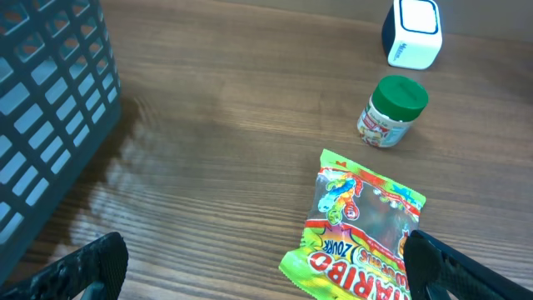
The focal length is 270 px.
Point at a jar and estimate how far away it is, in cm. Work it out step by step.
Pixel: (398, 100)
Opposite edges: (365, 142), (412, 81)
Size in the image = √((412 - 365)² + (142 - 81)²) = 77 px
True size ≈ 10.2 cm
Depth = focal length · true size / size in the image = 270 · 10.2 / 77 = 35.8 cm
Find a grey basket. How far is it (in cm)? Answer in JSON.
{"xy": [60, 82], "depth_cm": 25.5}
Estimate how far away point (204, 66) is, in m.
0.472
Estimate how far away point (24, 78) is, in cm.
20.7
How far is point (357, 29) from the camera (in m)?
0.597
